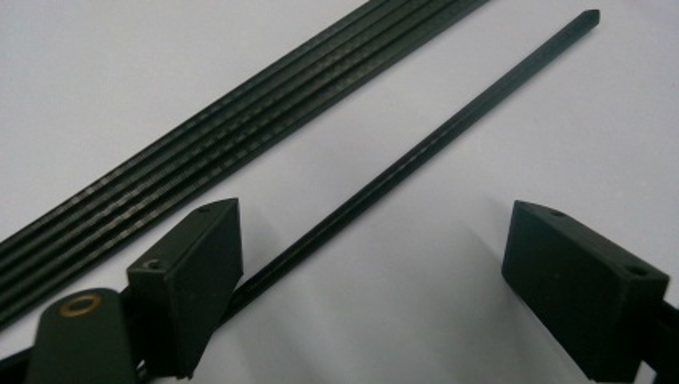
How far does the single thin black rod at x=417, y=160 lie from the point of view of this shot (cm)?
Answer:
11.9 centimeters
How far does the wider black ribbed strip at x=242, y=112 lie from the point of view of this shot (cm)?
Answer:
12.5 centimeters
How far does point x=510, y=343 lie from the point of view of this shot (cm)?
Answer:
9.7 centimeters
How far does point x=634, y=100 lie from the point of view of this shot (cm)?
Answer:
13.1 centimeters
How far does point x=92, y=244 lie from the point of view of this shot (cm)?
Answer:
10.6 centimeters
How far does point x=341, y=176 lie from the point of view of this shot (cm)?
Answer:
11.8 centimeters
